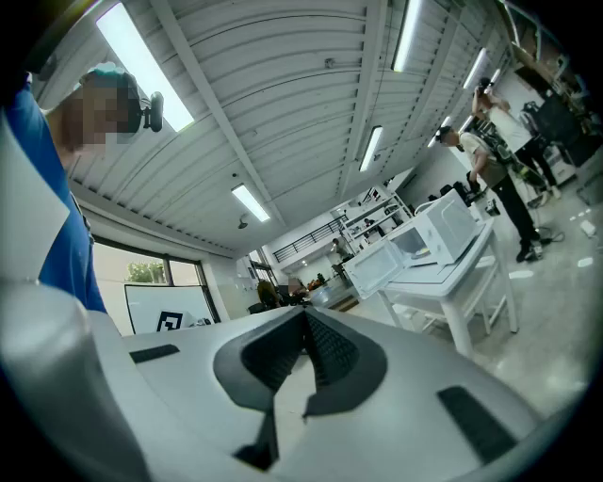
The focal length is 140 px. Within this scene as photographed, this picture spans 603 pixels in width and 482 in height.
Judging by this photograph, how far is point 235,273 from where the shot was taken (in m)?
3.72

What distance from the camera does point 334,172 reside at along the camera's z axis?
10.211 feet

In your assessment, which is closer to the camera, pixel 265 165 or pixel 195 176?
pixel 195 176

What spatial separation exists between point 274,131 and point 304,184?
1476 millimetres

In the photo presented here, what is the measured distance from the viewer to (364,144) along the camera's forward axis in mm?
2504

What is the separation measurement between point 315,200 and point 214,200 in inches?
102.05

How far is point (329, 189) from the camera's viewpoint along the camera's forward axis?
12.166ft

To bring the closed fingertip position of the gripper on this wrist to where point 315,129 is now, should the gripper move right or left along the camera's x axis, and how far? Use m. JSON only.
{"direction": "right", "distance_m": 0.192}

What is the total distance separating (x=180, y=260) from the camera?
240.3 cm

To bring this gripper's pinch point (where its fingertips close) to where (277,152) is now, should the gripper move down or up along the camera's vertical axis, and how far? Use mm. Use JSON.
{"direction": "up", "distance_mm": 1345}

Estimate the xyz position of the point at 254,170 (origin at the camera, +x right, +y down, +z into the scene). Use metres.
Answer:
(-0.667, -0.934, 1.816)

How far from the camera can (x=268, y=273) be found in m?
4.73

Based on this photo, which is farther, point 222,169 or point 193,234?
point 193,234

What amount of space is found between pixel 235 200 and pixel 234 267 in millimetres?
2263

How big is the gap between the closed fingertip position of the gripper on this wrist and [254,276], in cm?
500.9

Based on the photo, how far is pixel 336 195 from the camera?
4.10 metres

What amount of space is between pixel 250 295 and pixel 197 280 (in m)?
1.26

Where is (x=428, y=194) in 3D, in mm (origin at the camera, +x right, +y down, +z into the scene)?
(4083, -1422, 3642)

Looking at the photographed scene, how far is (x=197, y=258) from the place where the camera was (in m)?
2.81

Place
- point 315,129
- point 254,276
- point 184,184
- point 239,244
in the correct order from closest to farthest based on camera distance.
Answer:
1. point 184,184
2. point 315,129
3. point 239,244
4. point 254,276

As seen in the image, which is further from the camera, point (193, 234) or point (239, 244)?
point (239, 244)

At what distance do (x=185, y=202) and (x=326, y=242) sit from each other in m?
3.79

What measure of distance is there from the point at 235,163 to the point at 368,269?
6.663 ft

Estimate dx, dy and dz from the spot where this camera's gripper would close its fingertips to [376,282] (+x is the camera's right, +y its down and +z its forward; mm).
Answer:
(437, 210, 651)

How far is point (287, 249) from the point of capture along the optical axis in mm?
4723

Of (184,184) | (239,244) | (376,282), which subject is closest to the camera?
(376,282)

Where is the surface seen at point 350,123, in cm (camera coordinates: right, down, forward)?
(79.7, -193.4, 196.0)
